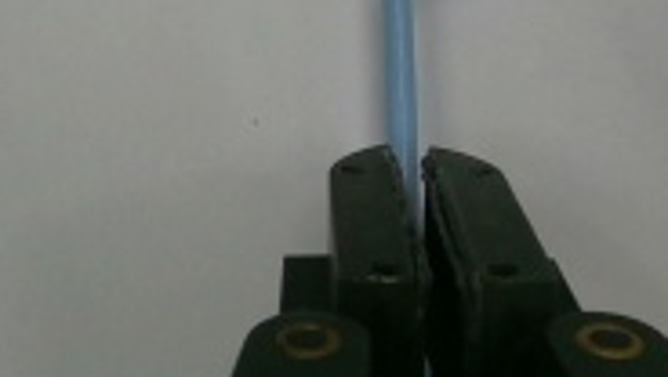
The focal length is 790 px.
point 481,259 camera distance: 7.2 cm.
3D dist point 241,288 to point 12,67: 5.2 cm.
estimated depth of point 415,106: 12.0 cm.
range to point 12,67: 12.5 cm.
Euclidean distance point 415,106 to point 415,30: 1.3 cm.
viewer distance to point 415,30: 12.3 cm.
